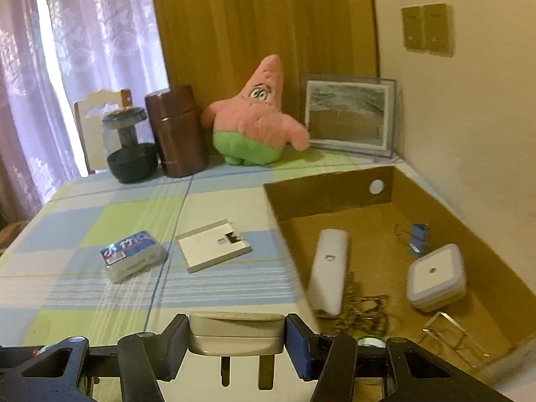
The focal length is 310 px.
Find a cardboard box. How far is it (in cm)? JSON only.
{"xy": [499, 311], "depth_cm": 23.2}
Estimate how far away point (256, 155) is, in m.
0.61
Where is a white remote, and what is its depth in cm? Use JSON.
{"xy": [324, 293], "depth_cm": 31.1}
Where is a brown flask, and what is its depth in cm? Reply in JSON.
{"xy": [171, 109], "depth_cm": 58.3}
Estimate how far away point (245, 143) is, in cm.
59.0
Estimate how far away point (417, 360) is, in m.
0.07
